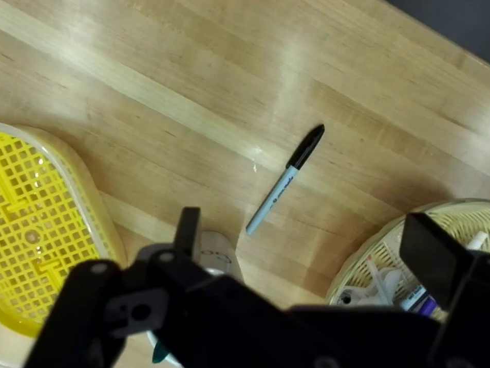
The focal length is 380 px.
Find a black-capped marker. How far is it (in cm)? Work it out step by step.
Position in the image: (283, 182)
Endpoints: (246, 232), (322, 124)
Span in the image = √((322 − 246)² + (232 − 124)²) = 132 px
True span ≈ 14.1 cm
Depth = focal length × true span ÷ span in the image = 380 × 14.1 ÷ 132 = 40.6 cm
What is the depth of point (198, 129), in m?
0.396
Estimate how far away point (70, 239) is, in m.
0.404
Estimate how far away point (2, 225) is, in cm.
40.1
